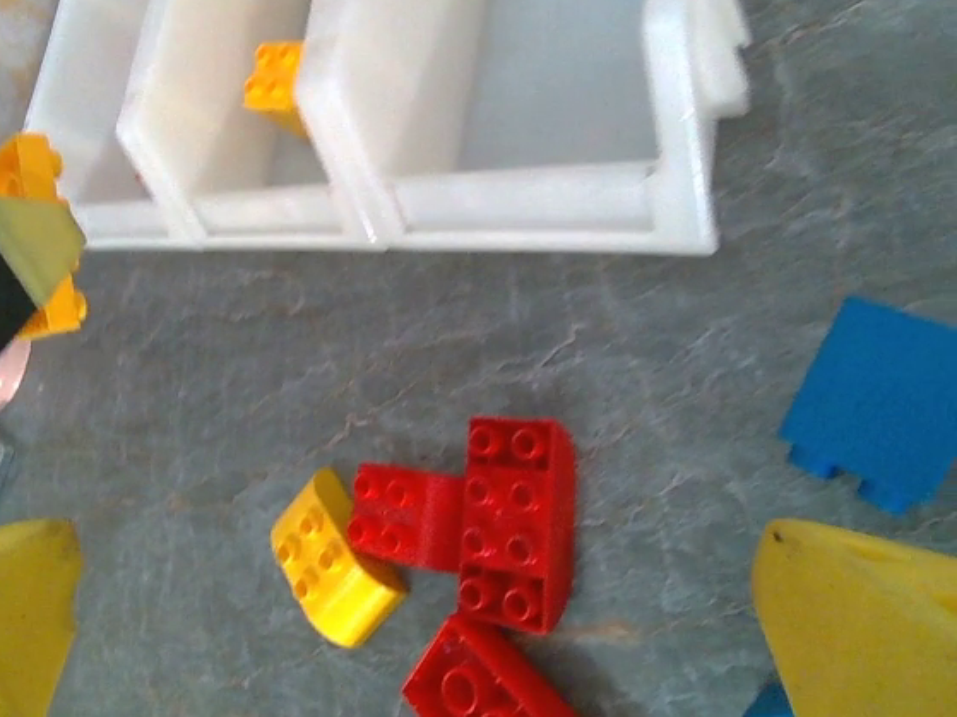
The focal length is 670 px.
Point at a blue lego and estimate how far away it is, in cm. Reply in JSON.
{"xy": [872, 416], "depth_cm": 15.2}
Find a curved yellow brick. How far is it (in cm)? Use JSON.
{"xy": [346, 592], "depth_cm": 24.5}
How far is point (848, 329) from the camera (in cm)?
15.9
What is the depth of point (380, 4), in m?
0.235
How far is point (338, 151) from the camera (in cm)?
23.5
